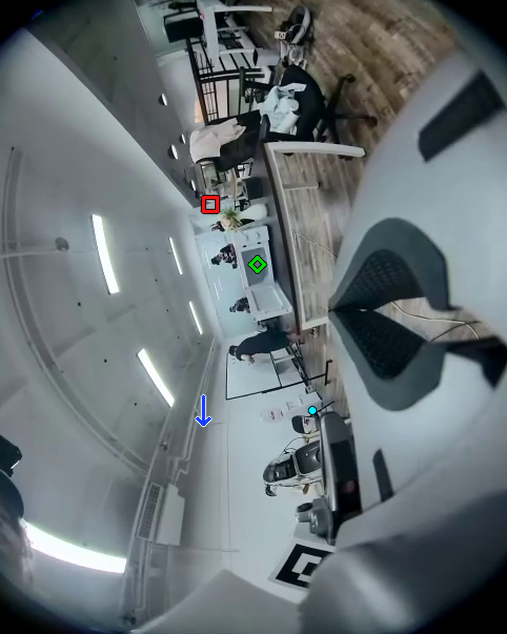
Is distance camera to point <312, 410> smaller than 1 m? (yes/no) No.
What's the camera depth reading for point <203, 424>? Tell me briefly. It's 3.48 m away.
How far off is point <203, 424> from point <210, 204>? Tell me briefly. ~7.10 m
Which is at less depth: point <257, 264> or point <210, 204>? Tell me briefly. Point <257, 264> is in front.
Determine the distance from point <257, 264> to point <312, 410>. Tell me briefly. The distance is about 3.44 m.
